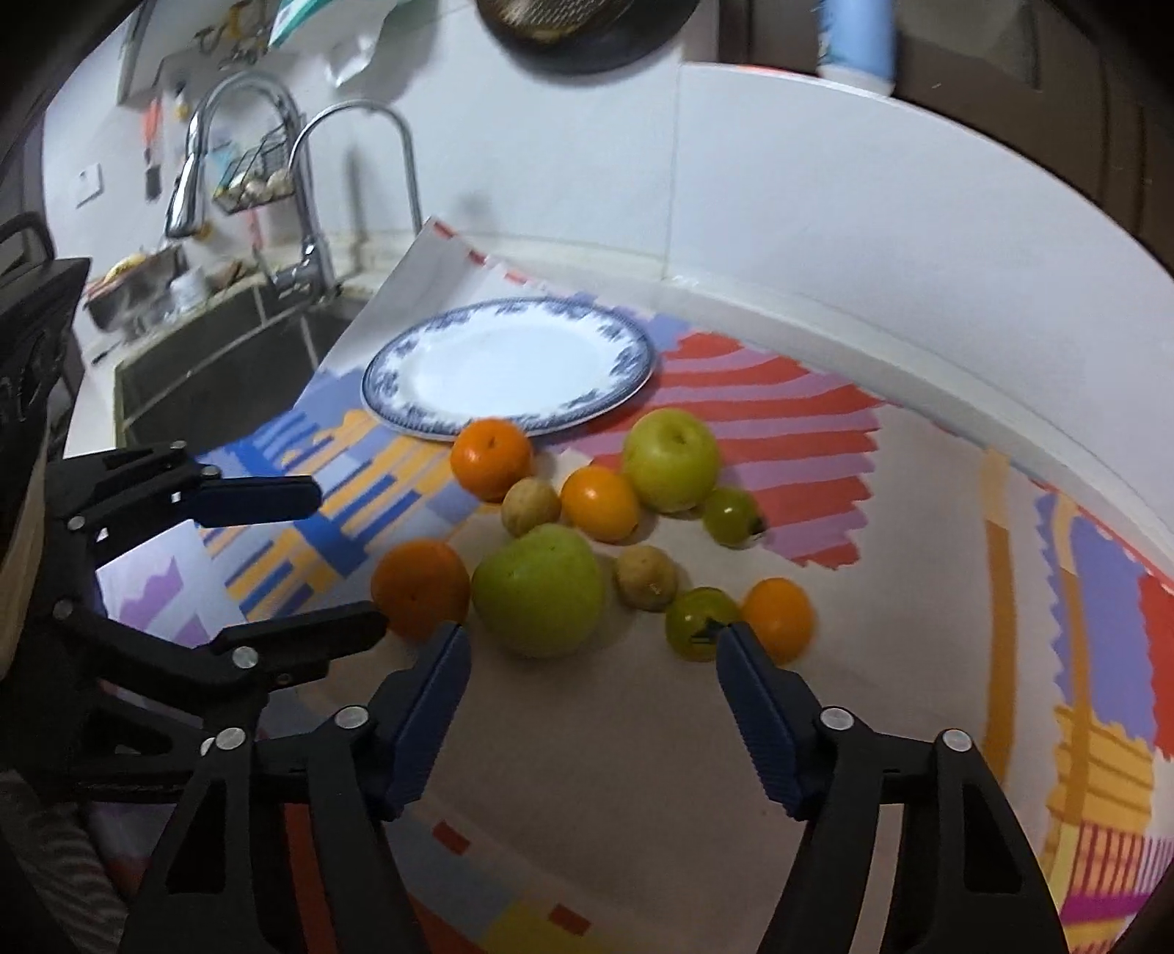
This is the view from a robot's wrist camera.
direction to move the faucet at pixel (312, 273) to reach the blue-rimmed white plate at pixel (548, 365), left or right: right
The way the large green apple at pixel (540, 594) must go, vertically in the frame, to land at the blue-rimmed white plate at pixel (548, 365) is up.
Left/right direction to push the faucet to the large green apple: right.
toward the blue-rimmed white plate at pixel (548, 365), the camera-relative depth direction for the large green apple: farther
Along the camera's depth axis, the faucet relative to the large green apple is farther.
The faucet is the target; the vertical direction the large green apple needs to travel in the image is up.
